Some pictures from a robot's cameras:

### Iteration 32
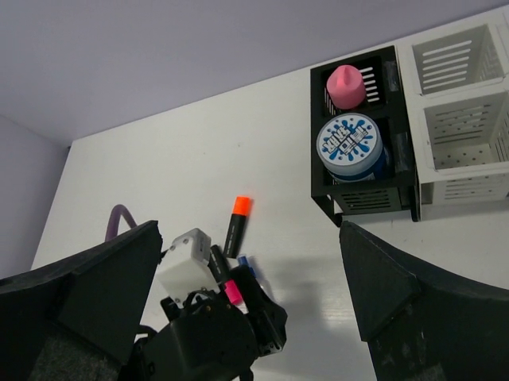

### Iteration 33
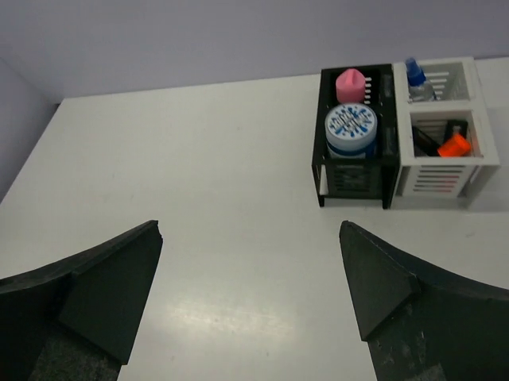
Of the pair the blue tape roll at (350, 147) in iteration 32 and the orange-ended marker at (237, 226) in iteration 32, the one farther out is the orange-ended marker.
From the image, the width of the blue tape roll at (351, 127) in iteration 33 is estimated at 6.1 cm.
